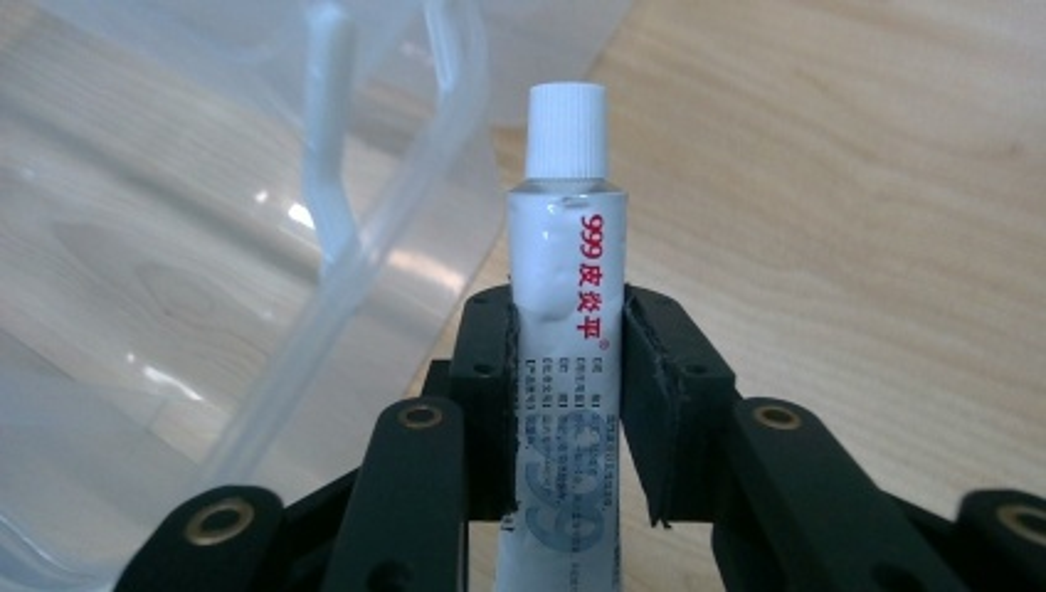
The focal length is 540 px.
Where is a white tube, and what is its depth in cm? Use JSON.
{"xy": [561, 534], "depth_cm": 9.3}
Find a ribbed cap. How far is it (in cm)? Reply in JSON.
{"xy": [568, 104], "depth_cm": 9.1}
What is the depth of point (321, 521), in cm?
6.5
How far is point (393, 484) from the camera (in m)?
0.06
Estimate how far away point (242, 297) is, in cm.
24.6
